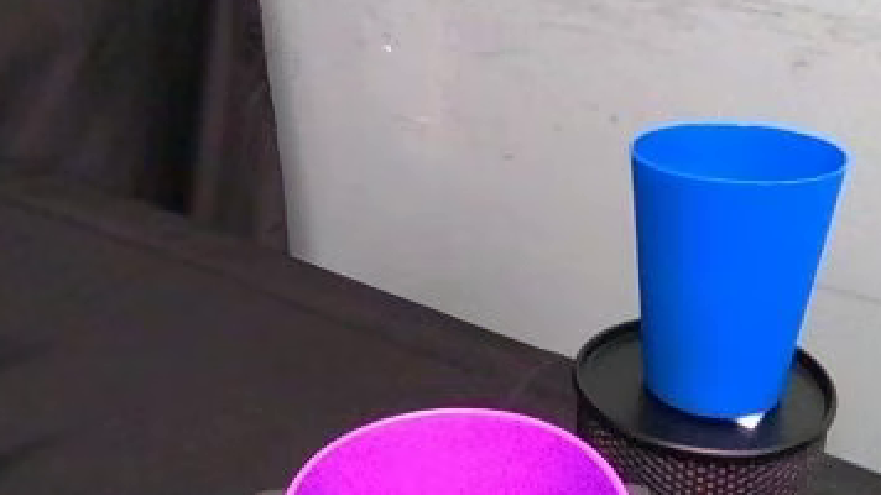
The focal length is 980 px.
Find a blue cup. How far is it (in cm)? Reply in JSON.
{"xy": [736, 199], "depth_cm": 27.0}
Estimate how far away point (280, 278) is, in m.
0.63
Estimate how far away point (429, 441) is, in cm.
16.2
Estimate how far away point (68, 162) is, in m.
0.92
